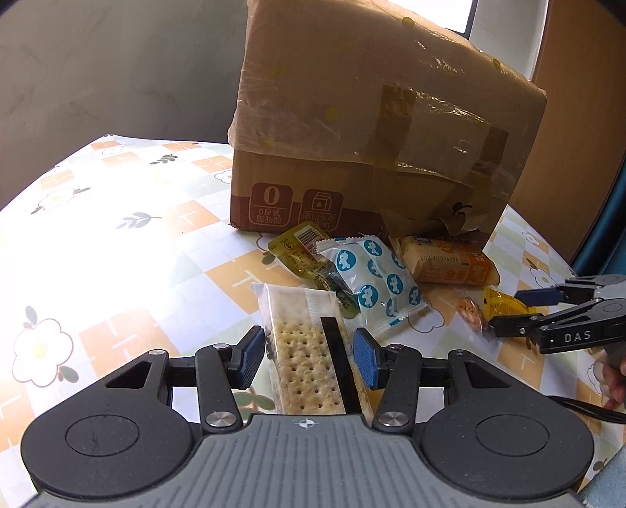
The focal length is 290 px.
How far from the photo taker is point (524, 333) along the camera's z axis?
0.600 ft

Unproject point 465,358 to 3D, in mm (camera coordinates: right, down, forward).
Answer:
(53, 34, 86)

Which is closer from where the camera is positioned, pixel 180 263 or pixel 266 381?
pixel 266 381

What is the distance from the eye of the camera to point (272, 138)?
209 mm

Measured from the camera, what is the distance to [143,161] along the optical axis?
361 mm

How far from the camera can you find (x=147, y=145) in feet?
1.366

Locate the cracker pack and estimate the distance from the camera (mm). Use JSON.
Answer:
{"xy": [303, 344], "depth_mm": 136}

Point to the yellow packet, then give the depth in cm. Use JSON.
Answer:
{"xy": [501, 305], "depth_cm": 21.6}

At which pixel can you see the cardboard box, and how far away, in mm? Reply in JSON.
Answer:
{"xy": [376, 129], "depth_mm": 207}

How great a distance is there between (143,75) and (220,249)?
1.019 m

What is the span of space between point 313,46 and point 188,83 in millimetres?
1124

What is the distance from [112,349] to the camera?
14.8 centimetres

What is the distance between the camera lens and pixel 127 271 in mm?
201

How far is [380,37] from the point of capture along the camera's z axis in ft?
0.501

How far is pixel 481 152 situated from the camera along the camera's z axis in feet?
0.719

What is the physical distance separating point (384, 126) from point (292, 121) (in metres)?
0.072

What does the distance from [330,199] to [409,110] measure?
104mm

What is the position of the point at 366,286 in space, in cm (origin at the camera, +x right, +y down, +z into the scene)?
(3.9, 1.8, 20.3)

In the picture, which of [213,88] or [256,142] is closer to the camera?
[256,142]

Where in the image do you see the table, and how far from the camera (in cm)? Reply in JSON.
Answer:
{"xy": [117, 250], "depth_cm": 21.6}

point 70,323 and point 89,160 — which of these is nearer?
point 70,323
